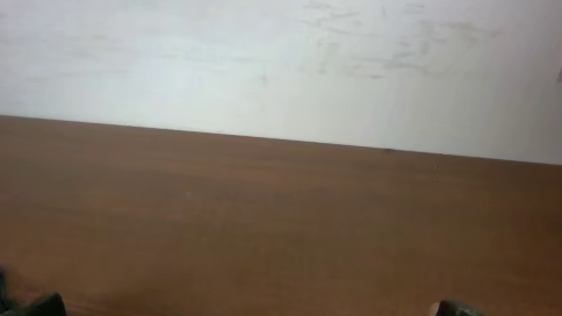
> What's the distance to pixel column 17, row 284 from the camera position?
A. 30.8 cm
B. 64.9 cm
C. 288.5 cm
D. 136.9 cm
A. 30.8 cm
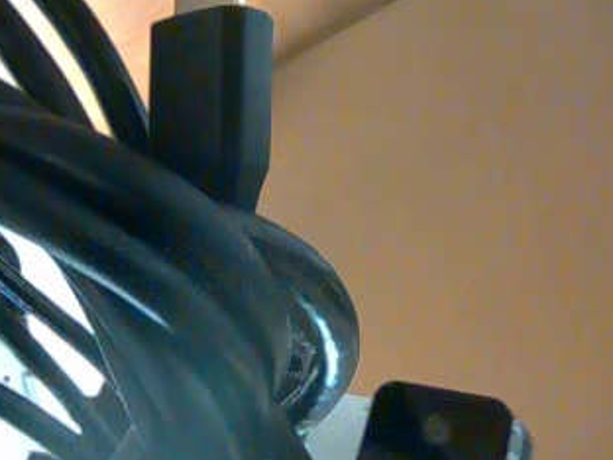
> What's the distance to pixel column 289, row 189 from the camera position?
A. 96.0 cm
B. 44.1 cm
A. 96.0 cm
